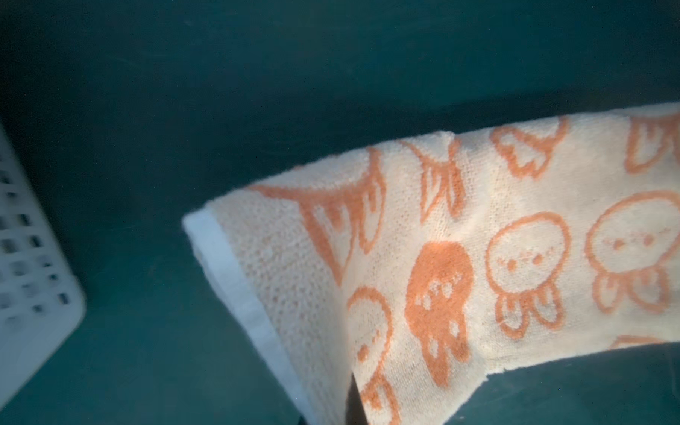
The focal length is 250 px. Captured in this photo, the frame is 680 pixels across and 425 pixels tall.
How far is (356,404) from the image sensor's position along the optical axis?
7.1cm

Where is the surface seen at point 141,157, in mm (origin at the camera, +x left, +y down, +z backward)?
(115, -29, -143)

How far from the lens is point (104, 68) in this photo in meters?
0.136

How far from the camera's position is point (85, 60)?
5.31 inches

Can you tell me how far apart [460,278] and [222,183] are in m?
0.140

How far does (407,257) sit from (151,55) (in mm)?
166

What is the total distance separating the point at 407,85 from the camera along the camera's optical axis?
0.460ft

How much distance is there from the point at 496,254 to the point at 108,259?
0.748 ft

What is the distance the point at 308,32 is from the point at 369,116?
0.051 m

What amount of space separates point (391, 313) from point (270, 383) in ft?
0.365

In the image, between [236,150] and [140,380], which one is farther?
[140,380]

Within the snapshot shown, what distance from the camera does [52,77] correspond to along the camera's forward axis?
0.136 metres

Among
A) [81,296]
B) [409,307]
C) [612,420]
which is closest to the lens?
[409,307]

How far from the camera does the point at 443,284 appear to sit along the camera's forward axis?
12.9cm

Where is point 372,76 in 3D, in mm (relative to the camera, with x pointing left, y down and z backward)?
(-17, -67, -139)

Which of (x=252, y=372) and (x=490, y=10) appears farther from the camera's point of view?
(x=252, y=372)

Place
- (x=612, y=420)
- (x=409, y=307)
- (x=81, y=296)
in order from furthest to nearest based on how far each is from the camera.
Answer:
1. (x=612, y=420)
2. (x=81, y=296)
3. (x=409, y=307)

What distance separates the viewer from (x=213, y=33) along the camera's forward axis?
13.4 centimetres

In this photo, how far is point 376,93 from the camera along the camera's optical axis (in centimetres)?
14.0

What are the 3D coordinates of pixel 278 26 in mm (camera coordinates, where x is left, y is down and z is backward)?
(32, -90, -135)

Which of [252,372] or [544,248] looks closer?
[544,248]

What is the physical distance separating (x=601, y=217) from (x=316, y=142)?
153 millimetres

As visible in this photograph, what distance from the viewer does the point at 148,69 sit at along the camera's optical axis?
0.136 metres
